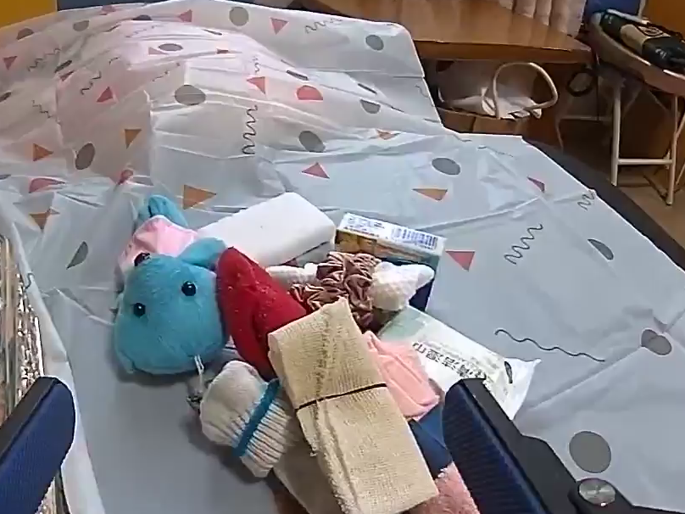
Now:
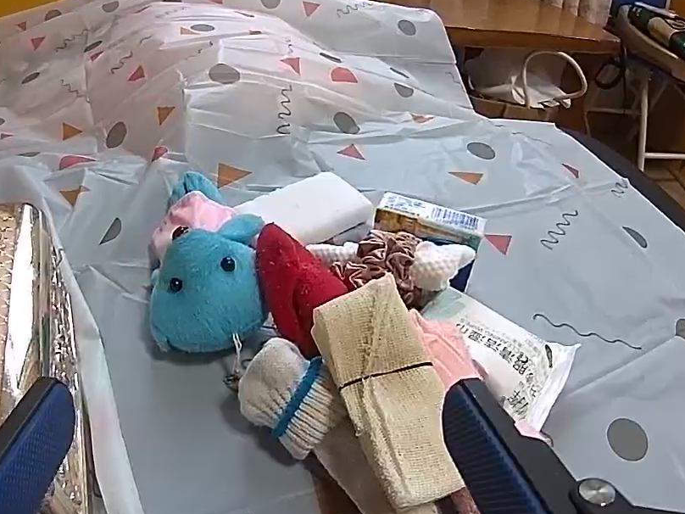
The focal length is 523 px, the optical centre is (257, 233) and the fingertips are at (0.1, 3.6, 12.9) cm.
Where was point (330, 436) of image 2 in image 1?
[289, 455]
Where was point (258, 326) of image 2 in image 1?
[220, 348]
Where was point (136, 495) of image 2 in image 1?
[102, 513]
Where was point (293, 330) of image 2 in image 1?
[253, 352]
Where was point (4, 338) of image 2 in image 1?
out of view
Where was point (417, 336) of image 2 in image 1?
[371, 358]
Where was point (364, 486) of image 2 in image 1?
[323, 503]
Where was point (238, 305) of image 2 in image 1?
[199, 329]
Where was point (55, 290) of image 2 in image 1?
[22, 317]
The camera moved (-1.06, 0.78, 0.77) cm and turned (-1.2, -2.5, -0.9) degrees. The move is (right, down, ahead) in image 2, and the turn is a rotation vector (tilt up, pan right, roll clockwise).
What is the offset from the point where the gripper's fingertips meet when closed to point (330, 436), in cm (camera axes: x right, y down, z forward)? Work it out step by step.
Same point in image 1: (289, 455)
Lens distortion: too large to triangulate
Depth ≈ 23.9 cm
Right of the camera ≈ 3.6 cm
Down from the camera ≈ 9.8 cm
From the fingertips = (right, down, depth) - fingertips = (3.6, 9.8, 23.9) - (0.1, 3.6, 12.9) = (3.5, 6.2, 11.0) cm
If I closed now, would that point be between the fingertips? no
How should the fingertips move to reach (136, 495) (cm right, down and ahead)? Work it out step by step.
Same point in image 1: (102, 513)
Lens distortion: too large to triangulate
Depth ≈ 21.2 cm
Right of the camera ≈ -5.5 cm
Down from the camera ≈ 11.9 cm
From the fingertips = (right, down, depth) - fingertips = (-5.5, 11.9, 21.2) - (0.1, 3.6, 12.9) = (-5.6, 8.3, 8.3) cm
If I closed now, would that point be between the fingertips? no
